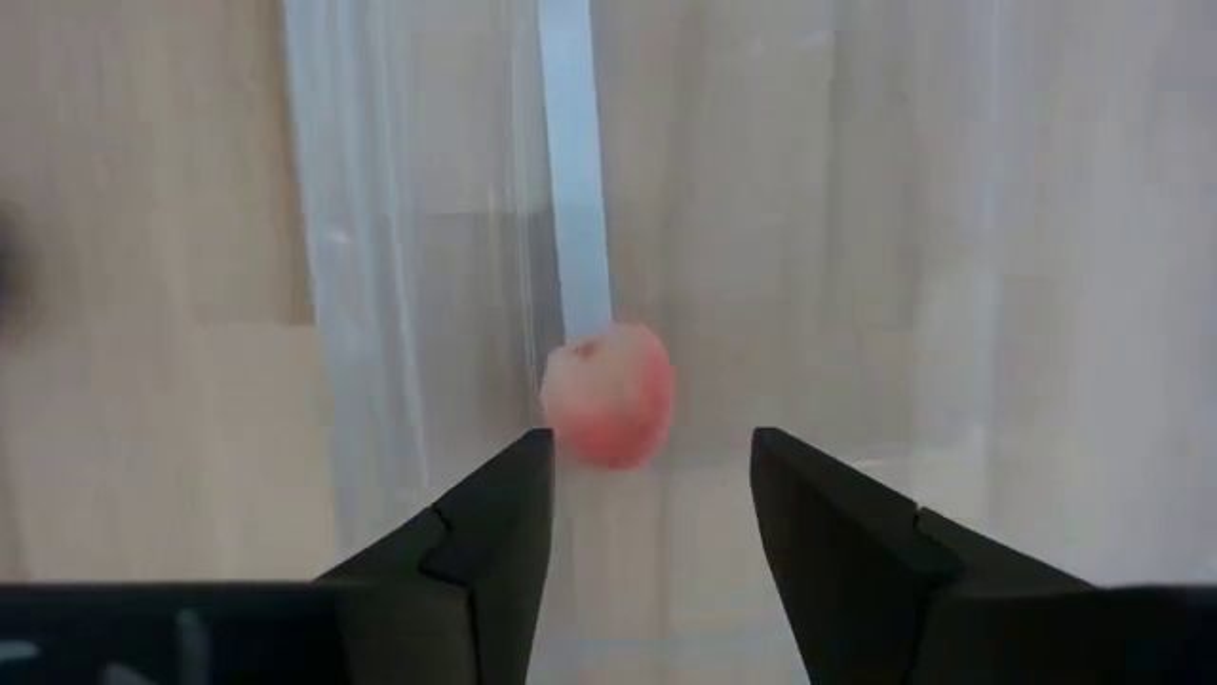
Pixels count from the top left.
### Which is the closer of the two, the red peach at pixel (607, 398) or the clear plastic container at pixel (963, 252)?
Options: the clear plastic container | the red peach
the red peach

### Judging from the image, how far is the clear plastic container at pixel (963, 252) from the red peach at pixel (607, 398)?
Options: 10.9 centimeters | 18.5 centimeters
10.9 centimeters

